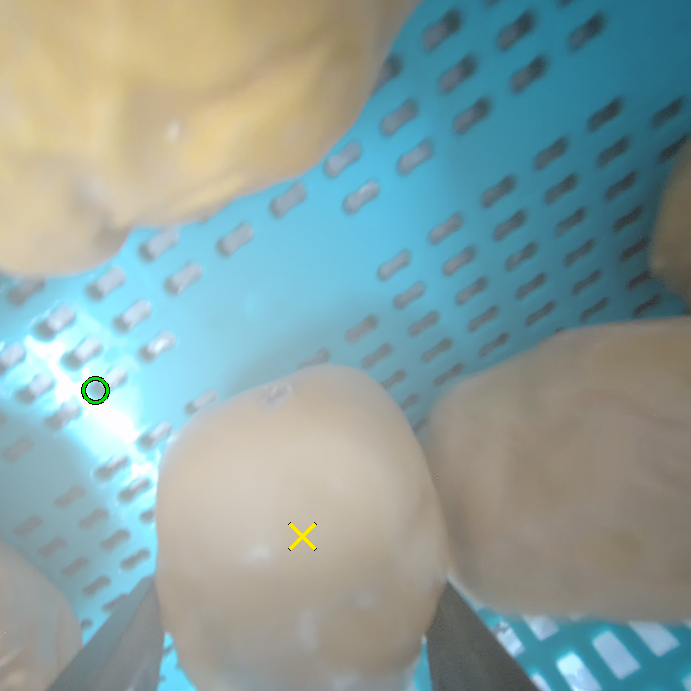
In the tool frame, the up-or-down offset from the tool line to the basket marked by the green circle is 3.8 centimetres up.
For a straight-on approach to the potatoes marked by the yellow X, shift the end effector 0.0 centimetres to the left and 3.2 centimetres up.
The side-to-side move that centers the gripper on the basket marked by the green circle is 5.2 centimetres to the left.
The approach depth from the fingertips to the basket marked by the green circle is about 2.4 centimetres.
